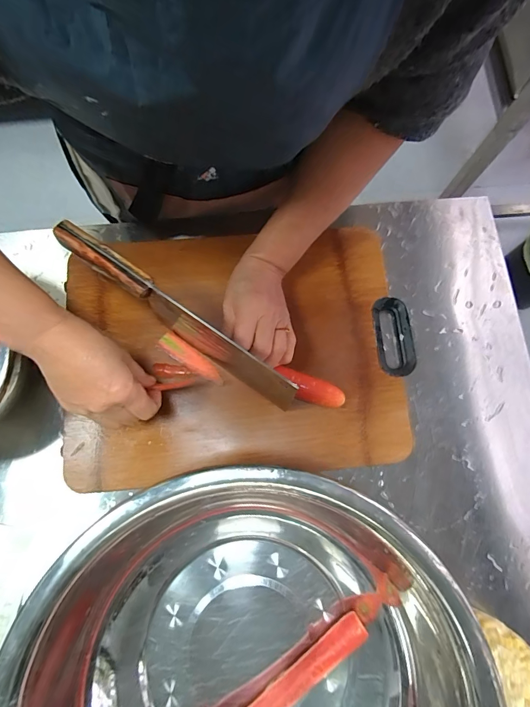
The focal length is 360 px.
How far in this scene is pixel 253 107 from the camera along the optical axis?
22.5 centimetres

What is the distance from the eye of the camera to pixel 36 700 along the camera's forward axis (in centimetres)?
30.0

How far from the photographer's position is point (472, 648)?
11.39 inches

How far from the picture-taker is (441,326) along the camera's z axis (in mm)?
478

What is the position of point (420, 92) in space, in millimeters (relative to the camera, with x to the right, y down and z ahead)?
(124, -209, 292)

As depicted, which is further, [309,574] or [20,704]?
[309,574]

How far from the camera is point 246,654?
39.0 cm

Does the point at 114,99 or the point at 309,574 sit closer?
the point at 114,99

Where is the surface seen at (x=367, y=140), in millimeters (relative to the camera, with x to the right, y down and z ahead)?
(98, -204, 350)

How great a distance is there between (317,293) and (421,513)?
288 mm

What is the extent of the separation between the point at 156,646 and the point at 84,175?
1.996ft

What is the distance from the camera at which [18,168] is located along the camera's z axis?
1.205 metres

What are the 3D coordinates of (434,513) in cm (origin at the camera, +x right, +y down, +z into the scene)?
(19.8, 18.7, 42.6)

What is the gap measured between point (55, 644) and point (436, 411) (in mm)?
459

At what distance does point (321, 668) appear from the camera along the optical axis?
0.363m

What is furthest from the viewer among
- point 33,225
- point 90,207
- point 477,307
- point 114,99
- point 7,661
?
point 90,207

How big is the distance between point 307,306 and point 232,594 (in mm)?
338

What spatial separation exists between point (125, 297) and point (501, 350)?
47.5cm

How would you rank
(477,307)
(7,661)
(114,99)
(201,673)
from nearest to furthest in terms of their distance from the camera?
(114,99) < (7,661) < (201,673) < (477,307)

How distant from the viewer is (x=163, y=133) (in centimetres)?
25.3

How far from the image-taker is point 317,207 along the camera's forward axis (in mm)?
381

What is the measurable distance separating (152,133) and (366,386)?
12.89 inches

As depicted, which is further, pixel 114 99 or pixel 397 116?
pixel 397 116
